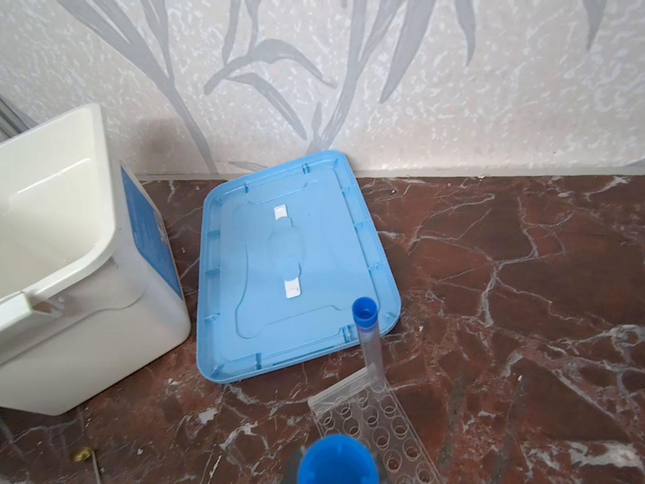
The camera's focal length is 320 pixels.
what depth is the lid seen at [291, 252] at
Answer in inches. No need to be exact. 17
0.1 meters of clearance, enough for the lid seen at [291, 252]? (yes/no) no
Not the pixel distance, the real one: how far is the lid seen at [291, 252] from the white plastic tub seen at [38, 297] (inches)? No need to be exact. 10
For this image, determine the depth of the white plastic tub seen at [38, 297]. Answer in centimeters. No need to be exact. 25
